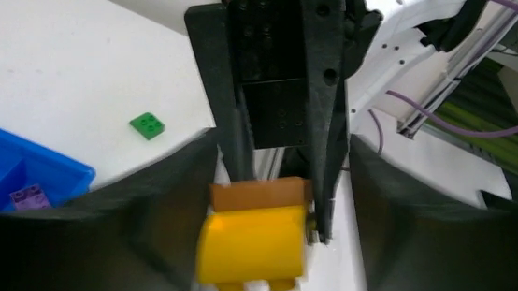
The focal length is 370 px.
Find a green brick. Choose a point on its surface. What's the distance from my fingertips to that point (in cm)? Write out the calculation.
Where the fingertips would meet: pixel (280, 140), depth ≈ 14.9 cm
Green brick: pixel (147, 123), depth ≈ 60.8 cm
Forward = object depth − fingertip depth = 60.8 − 14.9 = 45.9 cm
Right of the fingertips ≈ -24.0 cm
Down from the fingertips ≈ 2.5 cm
Distance = √(forward² + right² + down²) = √(45.9² + (-24.0)² + 2.5²) = 51.9 cm
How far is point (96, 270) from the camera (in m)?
0.060
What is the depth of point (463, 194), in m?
0.845
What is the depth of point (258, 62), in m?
0.210
